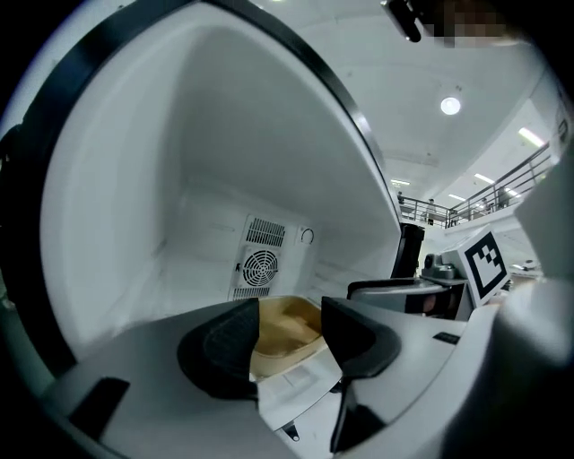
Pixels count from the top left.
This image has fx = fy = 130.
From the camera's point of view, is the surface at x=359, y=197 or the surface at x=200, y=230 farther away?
I think the surface at x=200, y=230.
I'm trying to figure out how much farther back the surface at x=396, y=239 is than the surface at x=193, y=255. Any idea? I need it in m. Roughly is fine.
Just about 0.05m.
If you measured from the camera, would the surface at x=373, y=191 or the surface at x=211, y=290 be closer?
It's the surface at x=373, y=191.
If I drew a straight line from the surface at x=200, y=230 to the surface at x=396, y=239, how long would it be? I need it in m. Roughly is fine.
My estimate is 0.38m.
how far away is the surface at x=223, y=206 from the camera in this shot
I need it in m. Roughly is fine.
Roughly 0.22m.
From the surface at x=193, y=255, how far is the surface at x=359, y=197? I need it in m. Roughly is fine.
approx 0.25m
